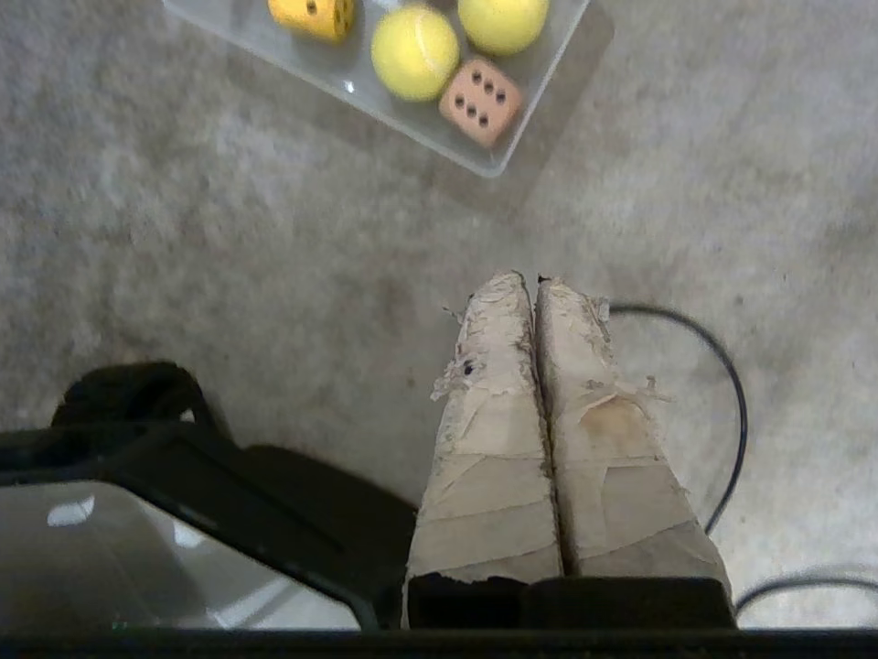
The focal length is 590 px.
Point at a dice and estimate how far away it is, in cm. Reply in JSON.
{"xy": [480, 103], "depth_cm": 42.0}
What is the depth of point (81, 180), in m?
0.502
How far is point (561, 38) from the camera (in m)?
0.436
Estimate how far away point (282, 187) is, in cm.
49.5
